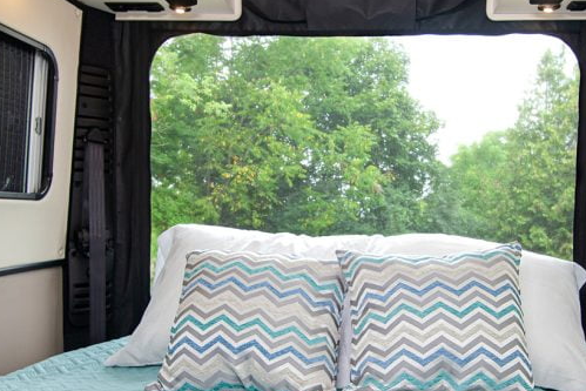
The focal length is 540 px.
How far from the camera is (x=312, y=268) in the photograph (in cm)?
166

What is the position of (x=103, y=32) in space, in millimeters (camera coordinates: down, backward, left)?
(-744, -2787, 857)

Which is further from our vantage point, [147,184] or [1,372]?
[147,184]

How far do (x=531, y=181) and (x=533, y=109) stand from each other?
13.7 inches

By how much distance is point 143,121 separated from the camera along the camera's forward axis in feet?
9.02

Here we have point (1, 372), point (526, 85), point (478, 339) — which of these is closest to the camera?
point (478, 339)

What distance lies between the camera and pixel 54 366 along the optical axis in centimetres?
183

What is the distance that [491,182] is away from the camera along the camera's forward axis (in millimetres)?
2591

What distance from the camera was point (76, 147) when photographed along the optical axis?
2.69m

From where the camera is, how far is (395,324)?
1.46 meters

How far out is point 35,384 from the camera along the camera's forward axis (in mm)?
1625

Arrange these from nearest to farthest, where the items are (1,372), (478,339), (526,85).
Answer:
(478,339) → (1,372) → (526,85)

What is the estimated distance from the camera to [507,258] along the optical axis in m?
1.54

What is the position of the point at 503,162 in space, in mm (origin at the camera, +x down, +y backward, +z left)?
(-160, -2594, -1040)

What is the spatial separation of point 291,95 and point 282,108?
0.26 ft

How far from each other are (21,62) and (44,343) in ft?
3.87

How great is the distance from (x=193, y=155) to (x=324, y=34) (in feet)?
2.87

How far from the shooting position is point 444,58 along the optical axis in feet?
8.70

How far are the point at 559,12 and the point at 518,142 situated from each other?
60 centimetres

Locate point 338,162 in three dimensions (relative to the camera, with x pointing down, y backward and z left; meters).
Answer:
(-0.16, -2.74, -0.24)

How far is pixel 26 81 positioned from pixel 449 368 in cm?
209

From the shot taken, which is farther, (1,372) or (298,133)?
(298,133)
